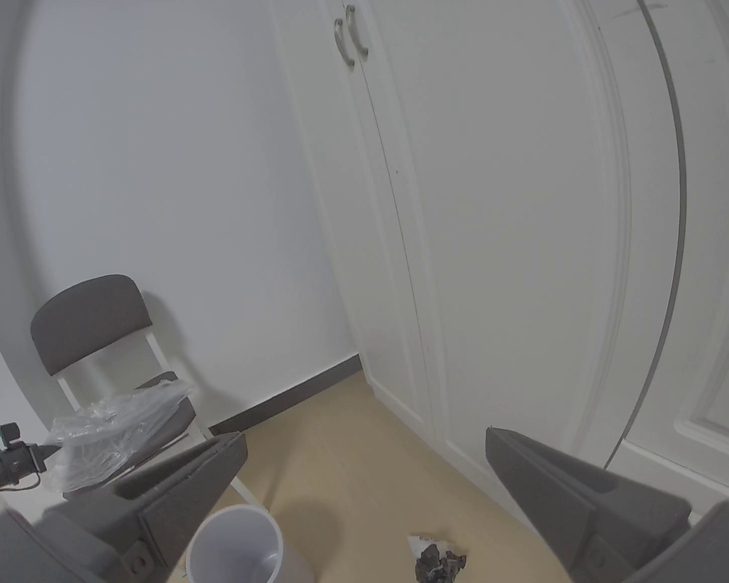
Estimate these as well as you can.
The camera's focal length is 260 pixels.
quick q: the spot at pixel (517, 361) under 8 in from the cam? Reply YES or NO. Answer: NO
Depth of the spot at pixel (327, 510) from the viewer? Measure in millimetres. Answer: Roughly 597 mm from the viewpoint.
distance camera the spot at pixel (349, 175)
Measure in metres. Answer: Estimated at 0.547 m.
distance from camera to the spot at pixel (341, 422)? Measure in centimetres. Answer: Roughly 93.0 cm.
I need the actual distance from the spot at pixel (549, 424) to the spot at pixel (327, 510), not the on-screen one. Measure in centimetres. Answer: Looks like 65.1 cm.
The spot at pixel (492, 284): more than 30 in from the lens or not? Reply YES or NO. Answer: NO
